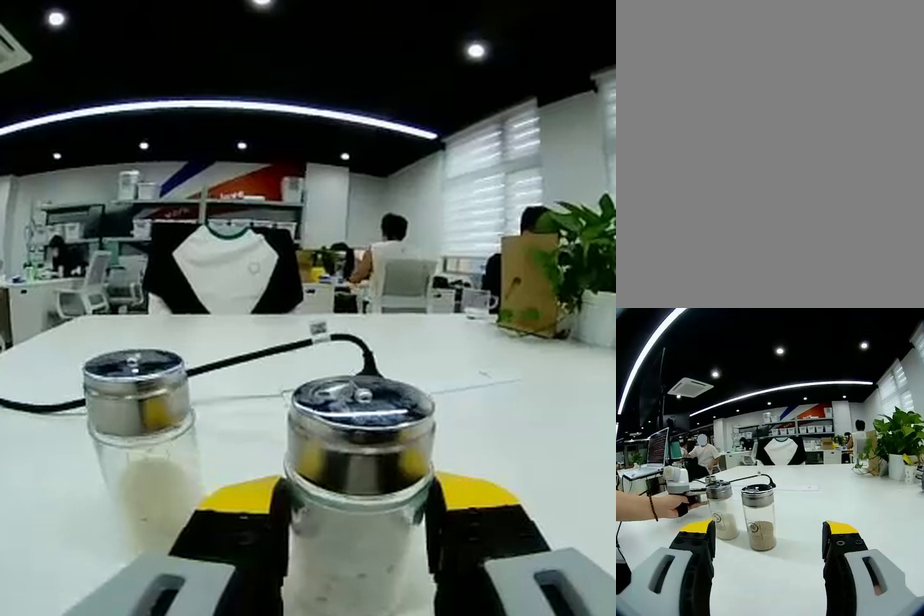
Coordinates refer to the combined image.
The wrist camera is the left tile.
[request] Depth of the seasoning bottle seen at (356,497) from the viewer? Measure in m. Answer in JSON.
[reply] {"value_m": 0.081}
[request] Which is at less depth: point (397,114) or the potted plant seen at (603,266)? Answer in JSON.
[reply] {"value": "potted plant seen at (603,266)"}
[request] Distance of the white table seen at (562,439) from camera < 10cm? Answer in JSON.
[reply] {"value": false}
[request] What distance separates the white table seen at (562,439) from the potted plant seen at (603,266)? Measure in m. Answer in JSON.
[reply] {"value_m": 0.551}
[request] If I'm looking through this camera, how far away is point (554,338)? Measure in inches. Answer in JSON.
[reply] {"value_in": 25.8}
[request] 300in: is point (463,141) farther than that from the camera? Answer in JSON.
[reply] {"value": false}
